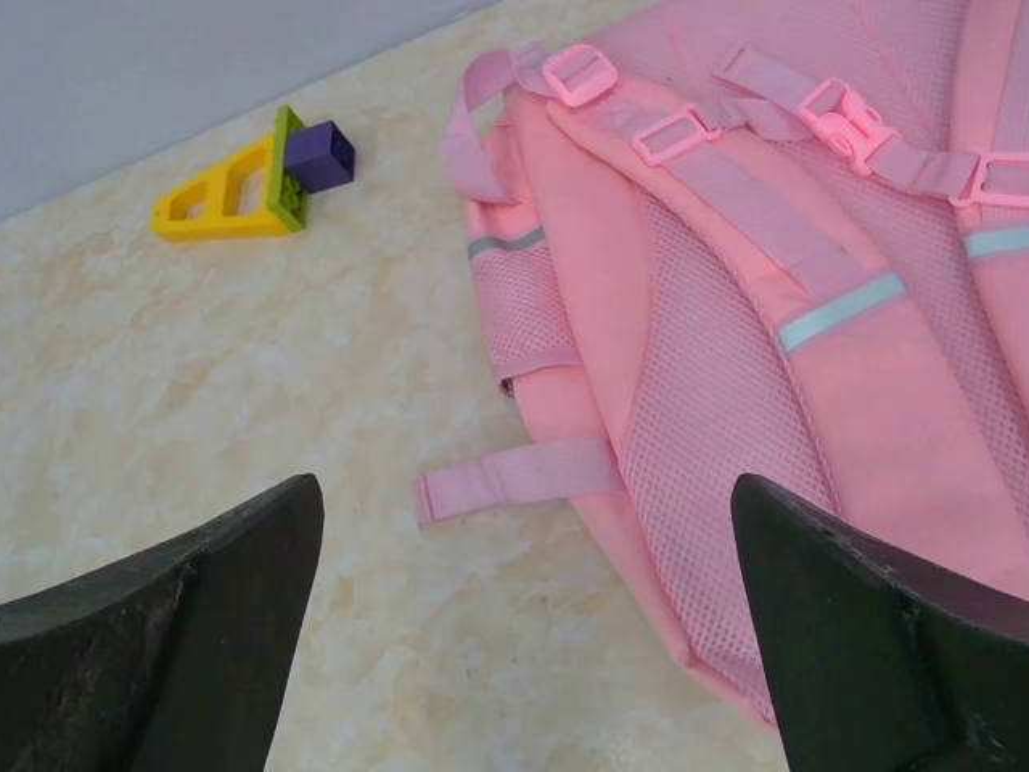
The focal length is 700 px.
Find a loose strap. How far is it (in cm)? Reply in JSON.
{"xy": [523, 478], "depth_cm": 31.6}
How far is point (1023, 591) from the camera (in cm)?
24.1
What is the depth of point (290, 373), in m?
0.457
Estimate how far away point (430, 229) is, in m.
0.470
